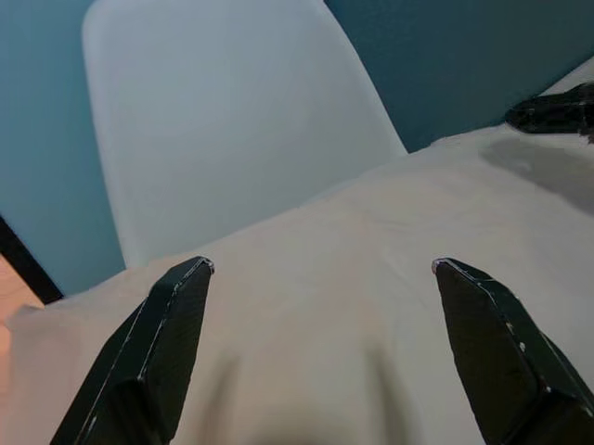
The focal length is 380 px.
the point at (348, 160) z distance from camera	49.9cm
spatial distance the point at (139, 25) to the point at (348, 160)	28.4cm
the point at (233, 196) to the point at (138, 196) dist	10.4cm
the point at (233, 196) camera range	45.1cm
measured distance the point at (162, 52) to the point at (515, 420)	44.1cm
